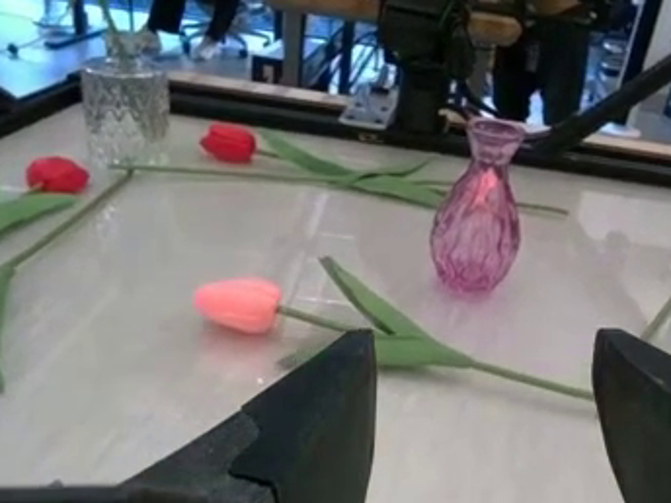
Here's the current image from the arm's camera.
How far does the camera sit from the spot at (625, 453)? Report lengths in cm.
8.6 centimeters

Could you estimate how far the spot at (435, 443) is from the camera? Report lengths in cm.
29.5 centimeters

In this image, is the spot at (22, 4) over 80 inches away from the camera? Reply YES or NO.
YES

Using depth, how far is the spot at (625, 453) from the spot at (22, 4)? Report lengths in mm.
5355 millimeters

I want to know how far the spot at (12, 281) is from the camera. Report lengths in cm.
39.5 centimeters

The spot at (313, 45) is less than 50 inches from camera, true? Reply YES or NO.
NO

